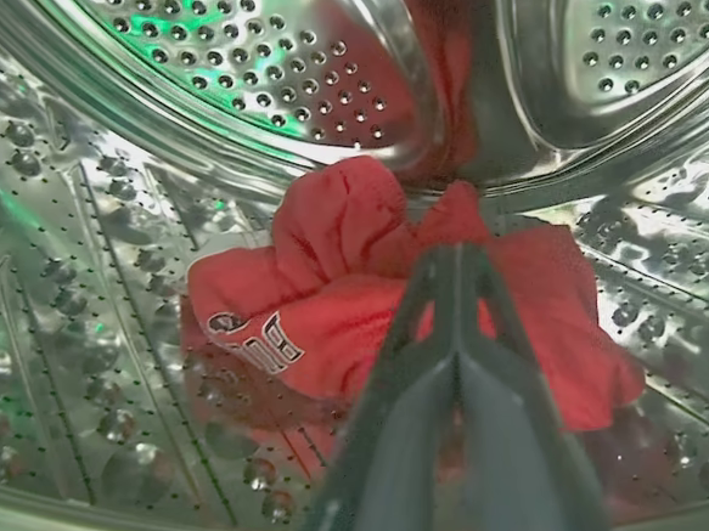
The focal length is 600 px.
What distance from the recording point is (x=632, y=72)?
1.109 ft

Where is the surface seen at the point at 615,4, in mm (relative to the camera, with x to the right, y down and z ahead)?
(149, -152, 316)

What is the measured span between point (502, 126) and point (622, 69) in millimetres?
83

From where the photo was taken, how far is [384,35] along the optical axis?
35.6 centimetres

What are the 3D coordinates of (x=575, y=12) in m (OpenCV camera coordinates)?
(0.128, -0.149, 0.326)

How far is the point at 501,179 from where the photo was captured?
40.5 cm

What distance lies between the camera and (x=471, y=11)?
33.4cm

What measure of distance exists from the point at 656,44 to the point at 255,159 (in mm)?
254

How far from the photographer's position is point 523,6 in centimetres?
32.7

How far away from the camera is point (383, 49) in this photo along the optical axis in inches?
14.22

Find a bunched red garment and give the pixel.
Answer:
(326,291)

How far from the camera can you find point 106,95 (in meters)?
0.357

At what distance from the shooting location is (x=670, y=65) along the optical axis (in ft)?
1.073
